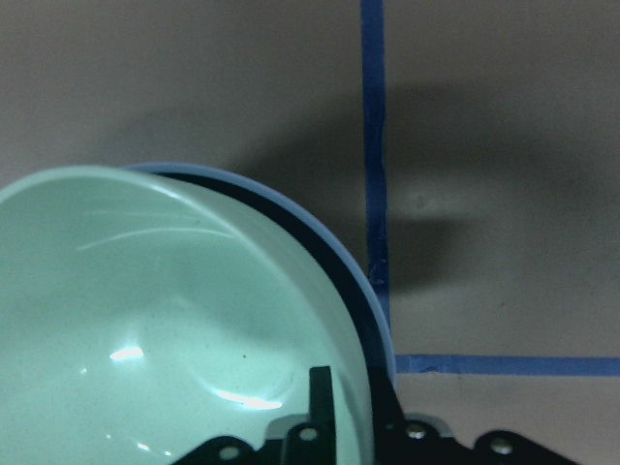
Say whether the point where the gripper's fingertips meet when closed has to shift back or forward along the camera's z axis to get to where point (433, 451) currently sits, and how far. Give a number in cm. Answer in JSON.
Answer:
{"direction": "back", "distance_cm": 5.5}

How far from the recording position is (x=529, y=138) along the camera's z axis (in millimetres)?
197

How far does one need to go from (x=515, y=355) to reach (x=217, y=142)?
0.580 feet

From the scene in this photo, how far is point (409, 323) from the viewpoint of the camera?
221 mm

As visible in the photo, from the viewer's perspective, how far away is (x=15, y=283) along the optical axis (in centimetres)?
16.7

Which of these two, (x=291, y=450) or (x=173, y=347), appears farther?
(x=173, y=347)

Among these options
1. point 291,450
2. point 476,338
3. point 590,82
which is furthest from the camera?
point 476,338

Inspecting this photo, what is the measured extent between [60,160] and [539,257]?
23.9 centimetres

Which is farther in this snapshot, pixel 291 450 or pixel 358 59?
pixel 358 59

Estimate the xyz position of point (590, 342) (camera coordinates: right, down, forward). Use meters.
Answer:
(0.131, 0.051, 0.211)

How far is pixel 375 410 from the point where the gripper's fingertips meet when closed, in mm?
34

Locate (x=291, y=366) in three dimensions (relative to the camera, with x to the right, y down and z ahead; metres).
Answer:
(-0.009, 0.057, 0.194)

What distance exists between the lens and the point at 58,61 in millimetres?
219

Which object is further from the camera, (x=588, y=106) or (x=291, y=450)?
(x=588, y=106)

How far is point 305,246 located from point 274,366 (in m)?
0.056

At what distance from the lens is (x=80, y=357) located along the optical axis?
19.3cm

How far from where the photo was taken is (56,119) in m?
0.225

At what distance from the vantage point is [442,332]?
22.0 cm

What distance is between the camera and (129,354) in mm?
203

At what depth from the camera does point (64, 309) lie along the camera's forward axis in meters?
0.184

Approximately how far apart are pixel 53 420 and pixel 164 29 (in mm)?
178

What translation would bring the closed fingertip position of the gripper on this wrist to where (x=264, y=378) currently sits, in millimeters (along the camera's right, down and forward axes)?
(-34, 7, 41)

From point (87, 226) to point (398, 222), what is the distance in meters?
0.133

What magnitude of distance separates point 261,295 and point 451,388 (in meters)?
0.110

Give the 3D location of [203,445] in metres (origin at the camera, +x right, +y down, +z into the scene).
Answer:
(-0.026, 0.051, 0.109)

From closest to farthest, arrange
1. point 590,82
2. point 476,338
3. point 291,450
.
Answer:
1. point 291,450
2. point 590,82
3. point 476,338

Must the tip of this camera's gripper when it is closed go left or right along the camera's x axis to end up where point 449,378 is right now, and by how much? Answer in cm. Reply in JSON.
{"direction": "right", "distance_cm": 5.5}
